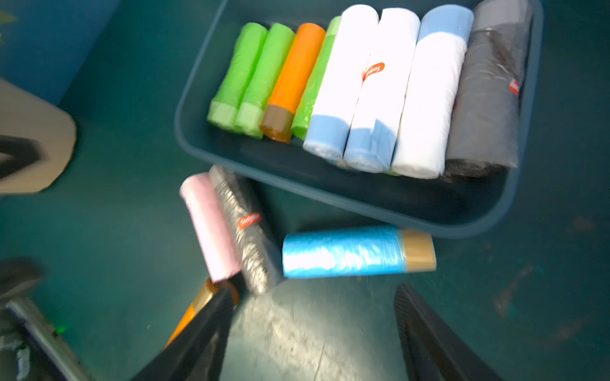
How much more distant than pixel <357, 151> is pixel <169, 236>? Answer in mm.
121 millimetres

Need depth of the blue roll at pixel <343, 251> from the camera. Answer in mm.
215 millimetres

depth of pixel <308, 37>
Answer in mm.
273 millimetres

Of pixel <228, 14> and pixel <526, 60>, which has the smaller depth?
pixel <526, 60>

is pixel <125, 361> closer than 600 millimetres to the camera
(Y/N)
Y

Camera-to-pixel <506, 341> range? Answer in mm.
202 millimetres

